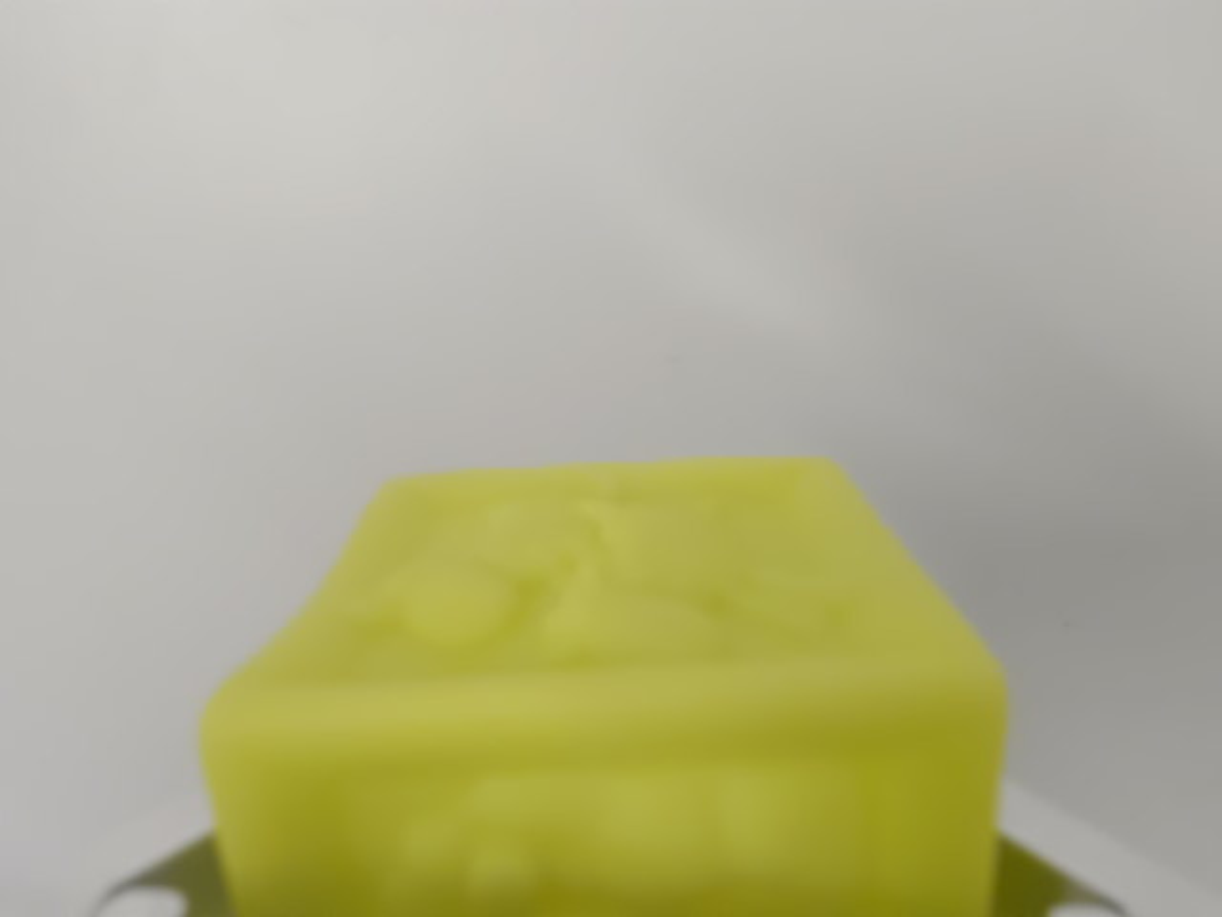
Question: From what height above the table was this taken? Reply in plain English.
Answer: It's 27.1 cm up.

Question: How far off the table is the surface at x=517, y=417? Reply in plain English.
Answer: It's 0.0 cm up.

